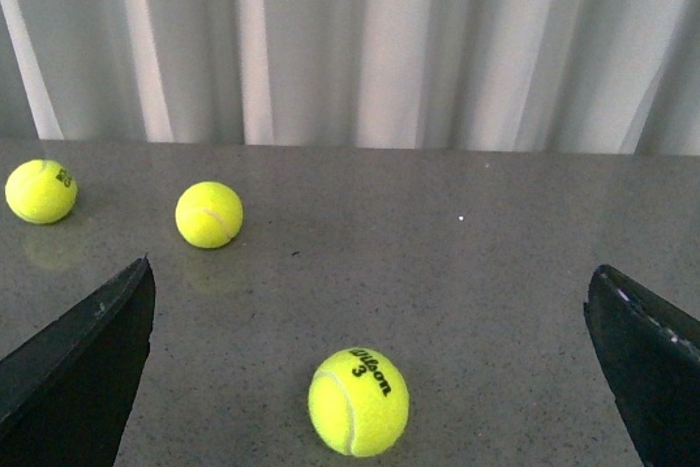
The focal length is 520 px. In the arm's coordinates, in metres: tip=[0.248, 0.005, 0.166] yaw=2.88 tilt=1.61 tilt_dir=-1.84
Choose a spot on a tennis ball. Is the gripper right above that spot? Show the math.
Tennis ball: pixel (359, 395)
Where the gripper would land: below the picture
Gap right in the picture: about 0.013 m
Gap up in the picture: about 0.140 m
Picture right, in the arm's axes = (cos(yaw), sin(yaw)) = (cos(2.88), sin(2.88)) = (-0.966, 0.259)
Picture up, in the arm's axes = (-sin(yaw), cos(yaw)) = (-0.259, -0.966)
Move = gap right * picture right + gap up * picture up = 0.013 * (-0.966, 0.259) + 0.140 * (-0.259, -0.966) = (-0.049, -0.132) m
New position = tip + move = (0.248, 0.005) + (-0.049, -0.132) = (0.199, -0.127) m
Distance to move = sqrt((-0.049)^2 + (-0.132)^2) = 0.141 m
Lined up (within 0.02 m)? 0.141 >= 0.02, so no
